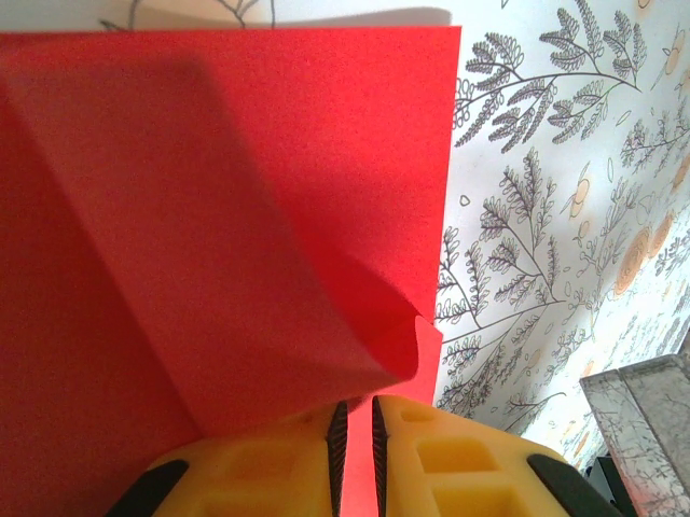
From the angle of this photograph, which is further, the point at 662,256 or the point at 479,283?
the point at 662,256

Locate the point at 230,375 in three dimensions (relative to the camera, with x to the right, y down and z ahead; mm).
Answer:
(-19, 18, 67)

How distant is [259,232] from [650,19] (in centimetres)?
14.5

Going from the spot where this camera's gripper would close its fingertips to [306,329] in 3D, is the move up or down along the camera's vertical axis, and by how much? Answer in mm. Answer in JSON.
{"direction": "up", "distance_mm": 22}

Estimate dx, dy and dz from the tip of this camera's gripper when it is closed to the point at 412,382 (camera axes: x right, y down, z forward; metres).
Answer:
(0.015, -0.003, 0.014)

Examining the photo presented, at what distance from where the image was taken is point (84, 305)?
50 millimetres

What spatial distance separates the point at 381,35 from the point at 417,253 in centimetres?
4.4

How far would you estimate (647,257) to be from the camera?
0.239 meters

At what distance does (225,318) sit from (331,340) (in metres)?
0.024

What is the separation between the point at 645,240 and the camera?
0.729ft

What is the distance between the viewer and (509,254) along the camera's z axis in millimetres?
123

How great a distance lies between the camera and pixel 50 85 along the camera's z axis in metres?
0.041

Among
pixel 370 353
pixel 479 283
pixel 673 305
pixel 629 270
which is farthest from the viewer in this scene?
pixel 673 305

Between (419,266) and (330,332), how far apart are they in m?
0.027

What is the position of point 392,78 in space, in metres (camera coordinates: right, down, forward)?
(0.007, -0.030, 0.070)

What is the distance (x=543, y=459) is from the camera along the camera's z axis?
62 millimetres

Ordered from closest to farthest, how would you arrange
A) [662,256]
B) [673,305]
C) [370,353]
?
[370,353], [662,256], [673,305]

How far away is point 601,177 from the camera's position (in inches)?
5.86

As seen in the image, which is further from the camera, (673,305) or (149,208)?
(673,305)

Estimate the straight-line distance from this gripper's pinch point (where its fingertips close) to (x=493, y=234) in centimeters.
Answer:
5.8

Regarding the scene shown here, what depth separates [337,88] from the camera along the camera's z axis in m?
0.063

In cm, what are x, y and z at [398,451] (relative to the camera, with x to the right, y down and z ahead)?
(0.8, 3.0, 6.4)

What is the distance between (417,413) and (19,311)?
63 mm

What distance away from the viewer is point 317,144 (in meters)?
0.064

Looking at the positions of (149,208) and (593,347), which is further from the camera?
(593,347)

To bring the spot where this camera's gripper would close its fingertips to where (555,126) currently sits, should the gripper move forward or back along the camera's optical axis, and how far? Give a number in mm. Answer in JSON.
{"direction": "forward", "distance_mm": 20}

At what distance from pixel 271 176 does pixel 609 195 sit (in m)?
0.151
